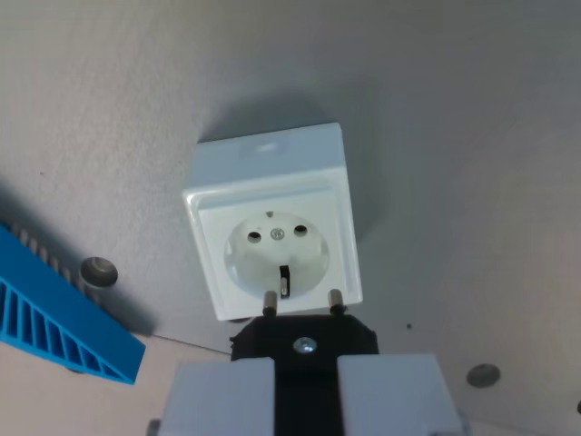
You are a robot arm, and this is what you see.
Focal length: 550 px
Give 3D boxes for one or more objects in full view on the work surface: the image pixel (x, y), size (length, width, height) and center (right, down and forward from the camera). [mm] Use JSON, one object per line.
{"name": "white power socket", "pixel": [271, 211], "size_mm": [60, 59, 50], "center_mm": [-5, 0, 228]}

